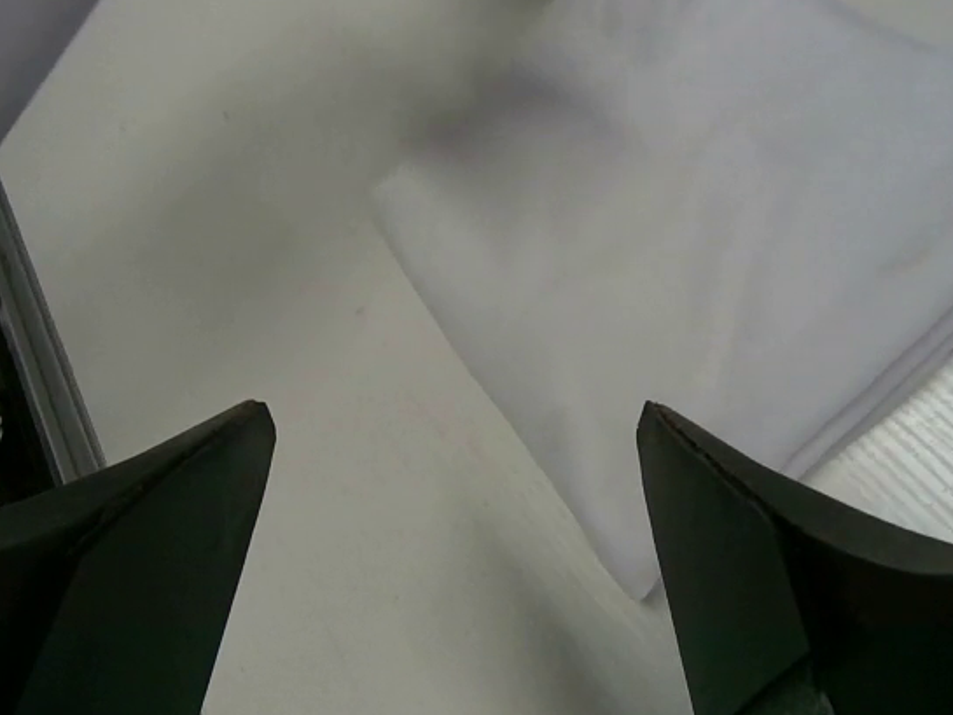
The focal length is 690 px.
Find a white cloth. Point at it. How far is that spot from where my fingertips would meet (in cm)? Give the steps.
Where the fingertips would meet: pixel (454, 420), depth ≈ 14.9 cm
White cloth: pixel (730, 203), depth ≈ 27.7 cm
Ahead = object depth − fingertip depth = 27.7 − 14.9 = 12.8 cm
Right of the fingertips ≈ 10.6 cm
Down from the fingertips ≈ -7.4 cm
Total distance = √(ahead² + right² + down²) = √(12.8² + 10.6² + (-7.4)²) = 18.2 cm
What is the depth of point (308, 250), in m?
0.393
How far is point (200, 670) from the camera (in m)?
0.113
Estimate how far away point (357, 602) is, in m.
0.322
